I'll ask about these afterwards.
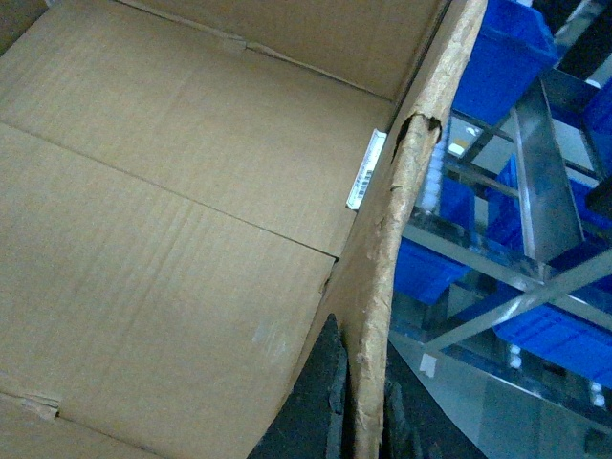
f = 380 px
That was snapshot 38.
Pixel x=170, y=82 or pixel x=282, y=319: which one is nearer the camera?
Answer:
pixel x=282, y=319
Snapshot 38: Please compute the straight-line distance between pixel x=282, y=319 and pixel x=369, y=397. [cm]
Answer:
18 cm
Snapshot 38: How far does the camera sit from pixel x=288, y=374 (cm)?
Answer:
24 cm
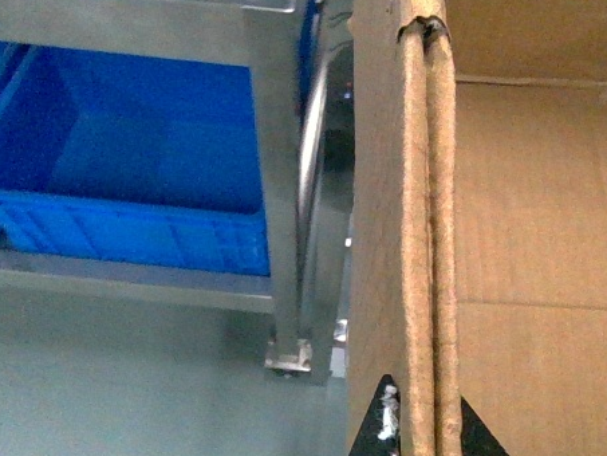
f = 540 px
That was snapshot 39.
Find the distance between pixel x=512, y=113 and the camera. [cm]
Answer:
31 cm
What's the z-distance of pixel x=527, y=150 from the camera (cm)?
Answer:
30 cm
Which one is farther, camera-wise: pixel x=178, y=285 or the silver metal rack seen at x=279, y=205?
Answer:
pixel x=178, y=285
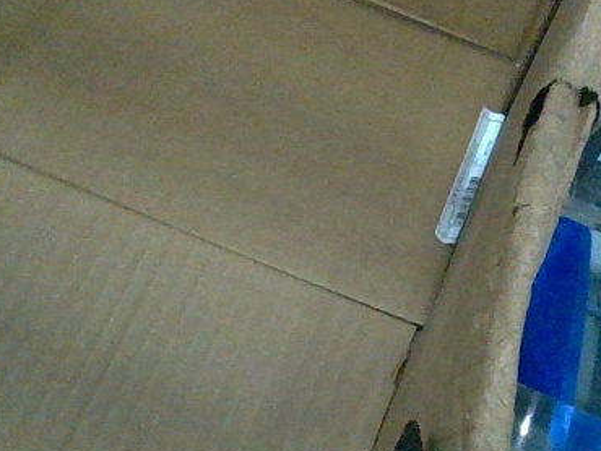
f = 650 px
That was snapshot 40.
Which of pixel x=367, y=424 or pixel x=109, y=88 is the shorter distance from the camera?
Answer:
pixel x=367, y=424
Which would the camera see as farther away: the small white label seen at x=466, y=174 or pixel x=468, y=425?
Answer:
the small white label seen at x=466, y=174
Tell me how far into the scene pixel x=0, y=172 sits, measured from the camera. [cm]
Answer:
29 cm
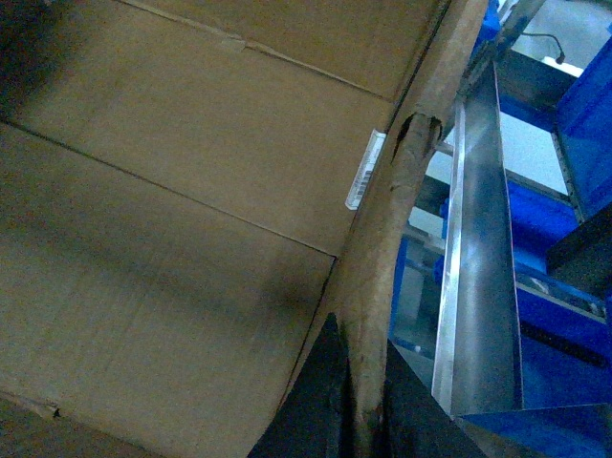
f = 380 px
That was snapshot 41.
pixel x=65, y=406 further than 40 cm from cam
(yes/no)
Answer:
no
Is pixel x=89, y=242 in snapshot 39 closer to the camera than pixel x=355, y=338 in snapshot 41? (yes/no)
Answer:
no
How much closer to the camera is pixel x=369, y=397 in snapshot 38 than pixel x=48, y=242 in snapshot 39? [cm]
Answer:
77 cm
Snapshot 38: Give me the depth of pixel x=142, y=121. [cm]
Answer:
29 cm
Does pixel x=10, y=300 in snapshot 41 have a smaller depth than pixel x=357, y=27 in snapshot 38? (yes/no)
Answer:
yes
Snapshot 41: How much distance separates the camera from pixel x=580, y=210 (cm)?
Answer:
58 cm
